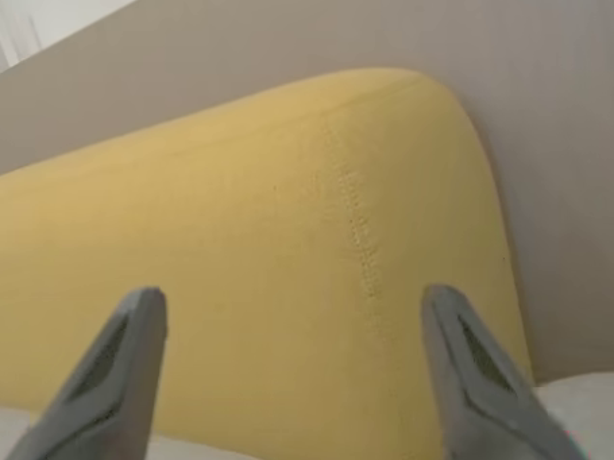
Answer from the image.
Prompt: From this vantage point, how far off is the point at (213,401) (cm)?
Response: roughly 74.4 cm

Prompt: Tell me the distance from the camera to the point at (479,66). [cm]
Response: roughly 78.5 cm

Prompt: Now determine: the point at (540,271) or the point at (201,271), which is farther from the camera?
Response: the point at (540,271)

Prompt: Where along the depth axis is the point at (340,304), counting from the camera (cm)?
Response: roughly 60.8 cm

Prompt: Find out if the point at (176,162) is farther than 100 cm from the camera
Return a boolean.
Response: false

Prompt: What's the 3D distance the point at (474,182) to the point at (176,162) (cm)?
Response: roughly 32.6 cm

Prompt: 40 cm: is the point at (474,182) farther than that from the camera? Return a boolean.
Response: true

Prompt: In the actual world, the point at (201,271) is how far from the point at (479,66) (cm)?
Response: roughly 40.2 cm

